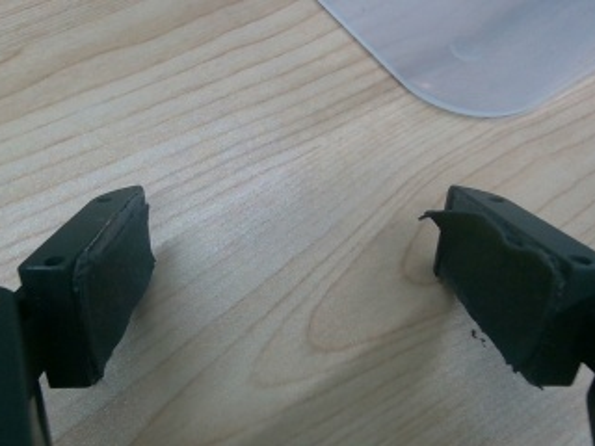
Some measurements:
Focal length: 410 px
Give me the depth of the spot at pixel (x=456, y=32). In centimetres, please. Roughly 14.8cm.
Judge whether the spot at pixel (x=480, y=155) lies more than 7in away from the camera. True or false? False.
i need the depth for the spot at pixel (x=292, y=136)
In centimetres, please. Roughly 12.5cm.
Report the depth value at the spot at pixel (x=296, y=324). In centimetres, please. Roughly 10.2cm.
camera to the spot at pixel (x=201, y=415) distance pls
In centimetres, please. Roughly 9.2cm.
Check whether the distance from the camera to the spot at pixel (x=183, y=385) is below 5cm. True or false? False.
